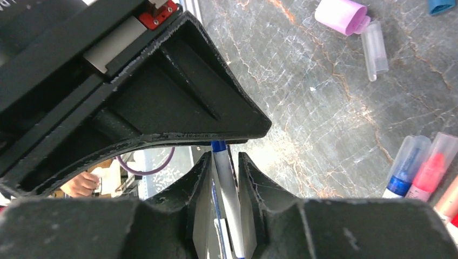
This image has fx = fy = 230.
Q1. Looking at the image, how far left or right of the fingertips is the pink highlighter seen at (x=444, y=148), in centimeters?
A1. right 13.7 cm

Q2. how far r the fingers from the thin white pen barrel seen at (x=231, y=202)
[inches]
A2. 1.1 in

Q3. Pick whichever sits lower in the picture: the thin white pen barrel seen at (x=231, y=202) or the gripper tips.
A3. the thin white pen barrel seen at (x=231, y=202)

